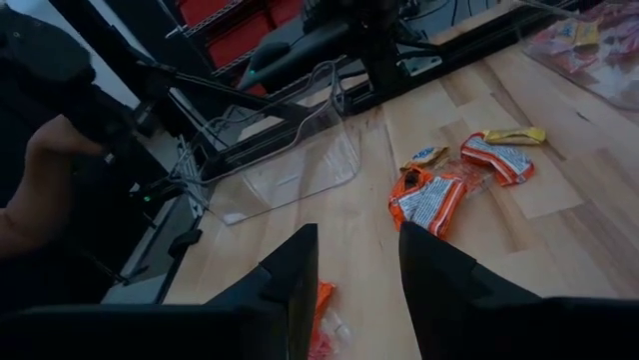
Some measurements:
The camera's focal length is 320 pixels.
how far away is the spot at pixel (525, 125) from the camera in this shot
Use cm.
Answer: 33.9 cm.
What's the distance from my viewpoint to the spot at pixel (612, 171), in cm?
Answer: 25.5 cm.
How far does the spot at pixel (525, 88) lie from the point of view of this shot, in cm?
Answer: 38.2 cm.
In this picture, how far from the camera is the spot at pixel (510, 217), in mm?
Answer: 270 mm.
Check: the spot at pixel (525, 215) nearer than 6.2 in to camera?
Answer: Nope.
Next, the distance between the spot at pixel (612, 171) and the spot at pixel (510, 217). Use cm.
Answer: 8.4 cm.
